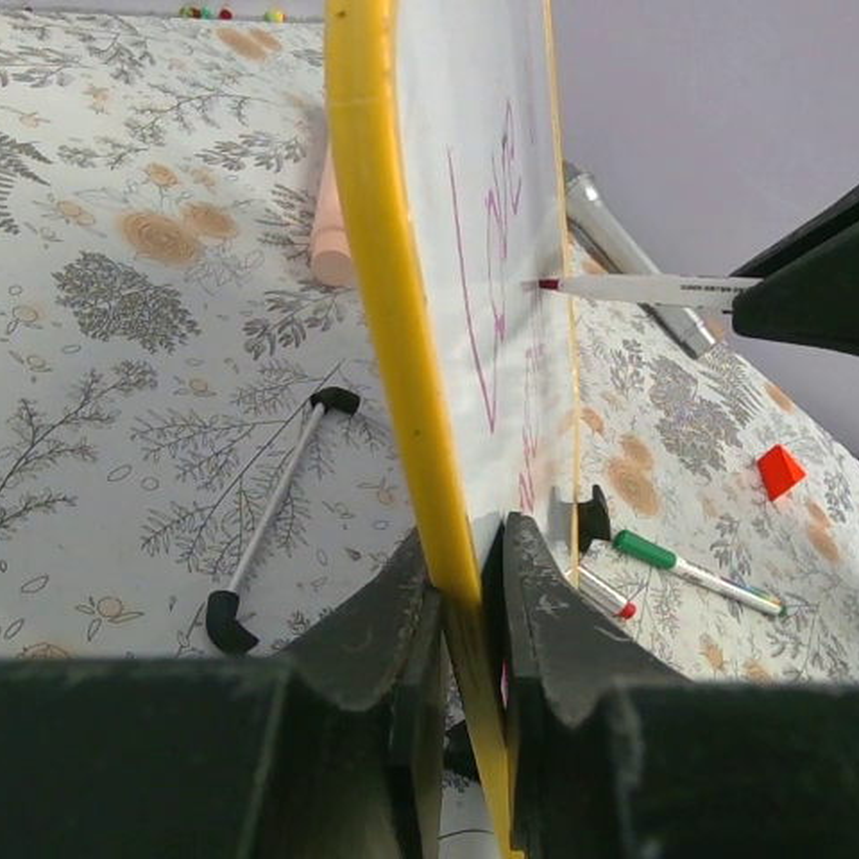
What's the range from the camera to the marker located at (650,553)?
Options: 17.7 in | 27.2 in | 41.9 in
17.7 in

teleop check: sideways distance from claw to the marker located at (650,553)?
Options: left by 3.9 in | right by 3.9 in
right by 3.9 in

